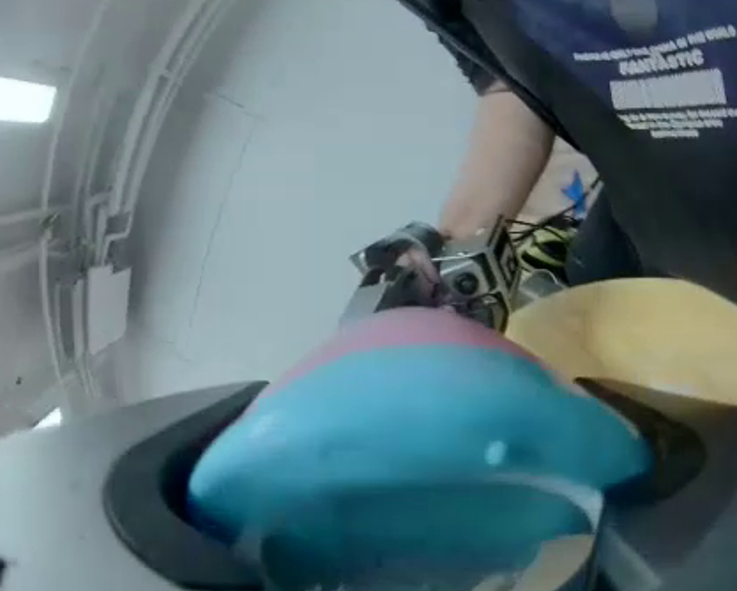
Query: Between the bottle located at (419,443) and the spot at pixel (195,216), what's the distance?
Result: 159.0 centimeters
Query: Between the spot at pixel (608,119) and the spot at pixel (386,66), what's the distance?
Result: 127.4 centimeters
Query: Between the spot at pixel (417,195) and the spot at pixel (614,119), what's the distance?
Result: 108.8 centimeters
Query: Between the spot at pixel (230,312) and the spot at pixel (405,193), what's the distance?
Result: 108.8 centimeters
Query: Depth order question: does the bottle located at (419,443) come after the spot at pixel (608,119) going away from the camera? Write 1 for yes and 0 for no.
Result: 0
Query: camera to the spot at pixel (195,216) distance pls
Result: 128.3 centimeters
